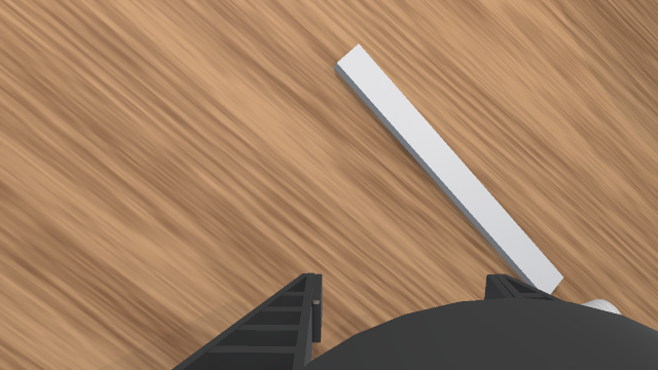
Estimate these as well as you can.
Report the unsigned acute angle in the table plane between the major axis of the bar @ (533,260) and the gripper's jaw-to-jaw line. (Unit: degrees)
46°

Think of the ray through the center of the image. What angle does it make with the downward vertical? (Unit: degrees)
14°

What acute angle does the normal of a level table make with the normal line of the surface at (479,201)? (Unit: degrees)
0°

